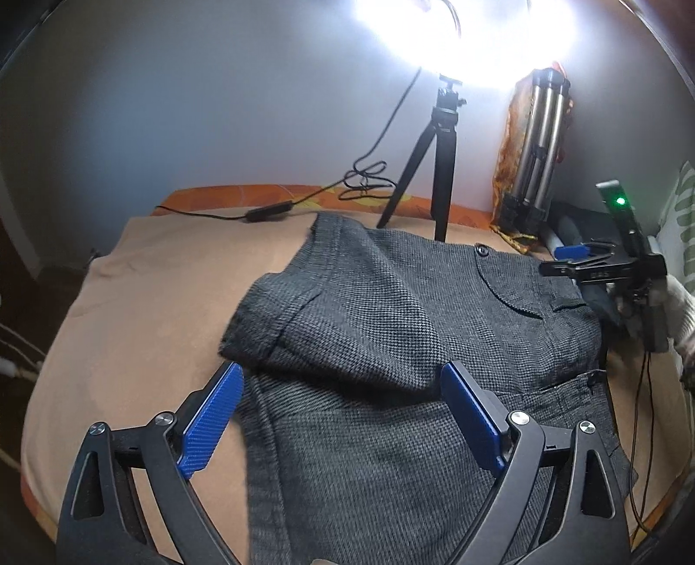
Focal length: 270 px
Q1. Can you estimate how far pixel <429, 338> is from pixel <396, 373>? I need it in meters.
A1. About 0.040 meters, straight-line.

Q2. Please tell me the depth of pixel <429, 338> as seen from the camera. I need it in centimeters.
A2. Maybe 20.2 centimeters.

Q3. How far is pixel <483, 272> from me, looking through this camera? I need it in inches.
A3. It's roughly 11.8 inches from the lens.

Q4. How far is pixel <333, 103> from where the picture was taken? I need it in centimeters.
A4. It's 33.8 centimeters away.

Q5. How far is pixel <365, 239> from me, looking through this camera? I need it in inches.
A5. Pixel <365, 239> sits about 11.6 inches away.

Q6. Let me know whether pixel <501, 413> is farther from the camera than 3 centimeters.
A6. yes

